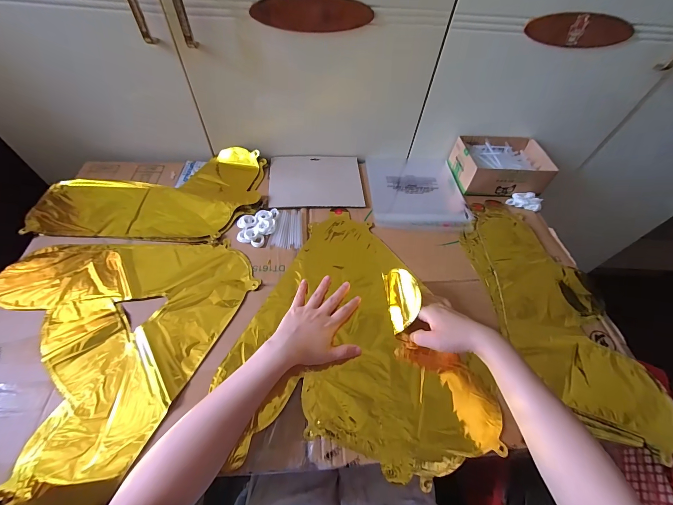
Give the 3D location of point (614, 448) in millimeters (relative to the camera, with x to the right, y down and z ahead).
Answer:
(705, 498, 732)

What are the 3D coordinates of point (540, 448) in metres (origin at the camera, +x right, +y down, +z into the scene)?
(0.224, 0.216, 0.318)

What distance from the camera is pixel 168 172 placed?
2.077 feet

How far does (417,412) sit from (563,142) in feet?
2.505

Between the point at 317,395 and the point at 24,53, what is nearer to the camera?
the point at 317,395

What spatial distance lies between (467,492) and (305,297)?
1.988 feet

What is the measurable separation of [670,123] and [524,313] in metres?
1.018

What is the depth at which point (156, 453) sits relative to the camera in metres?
0.311

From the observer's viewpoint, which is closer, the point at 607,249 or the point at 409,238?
the point at 409,238

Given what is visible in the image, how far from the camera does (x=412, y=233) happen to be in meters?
0.573

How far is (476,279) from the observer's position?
0.511 meters

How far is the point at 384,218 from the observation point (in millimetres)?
587

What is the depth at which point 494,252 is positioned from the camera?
553mm

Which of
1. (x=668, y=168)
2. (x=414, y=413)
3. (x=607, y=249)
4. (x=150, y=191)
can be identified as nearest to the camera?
(x=414, y=413)

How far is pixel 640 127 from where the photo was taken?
0.989 meters

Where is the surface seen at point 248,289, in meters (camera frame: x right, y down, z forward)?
(-0.144, 0.060, 0.474)

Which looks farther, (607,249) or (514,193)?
(607,249)

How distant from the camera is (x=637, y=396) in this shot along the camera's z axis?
426 millimetres

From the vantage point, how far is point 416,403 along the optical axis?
399 millimetres

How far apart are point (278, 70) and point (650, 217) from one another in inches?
53.29

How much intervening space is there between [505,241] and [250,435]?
21.56 inches

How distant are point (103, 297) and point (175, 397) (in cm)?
20.8

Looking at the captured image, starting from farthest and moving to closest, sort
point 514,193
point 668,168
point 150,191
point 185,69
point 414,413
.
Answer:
1. point 668,168
2. point 514,193
3. point 150,191
4. point 185,69
5. point 414,413
